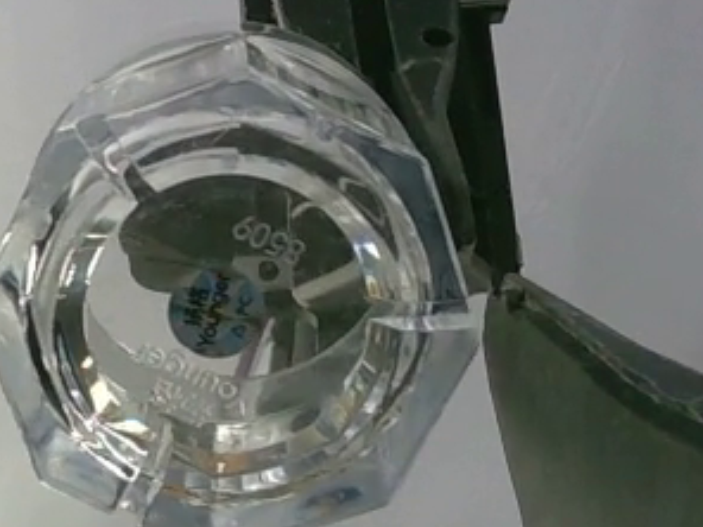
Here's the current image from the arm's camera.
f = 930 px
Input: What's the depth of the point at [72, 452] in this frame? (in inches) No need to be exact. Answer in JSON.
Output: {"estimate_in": 5}
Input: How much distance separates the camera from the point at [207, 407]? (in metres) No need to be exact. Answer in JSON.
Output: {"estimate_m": 0.13}
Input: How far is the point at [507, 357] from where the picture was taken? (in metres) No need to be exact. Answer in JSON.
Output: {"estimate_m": 0.14}
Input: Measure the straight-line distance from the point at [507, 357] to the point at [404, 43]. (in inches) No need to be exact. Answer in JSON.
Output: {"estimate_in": 5}
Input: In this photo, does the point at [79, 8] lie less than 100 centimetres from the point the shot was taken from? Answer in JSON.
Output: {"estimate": true}
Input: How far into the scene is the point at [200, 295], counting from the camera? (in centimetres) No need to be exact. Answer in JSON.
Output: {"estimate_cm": 13}
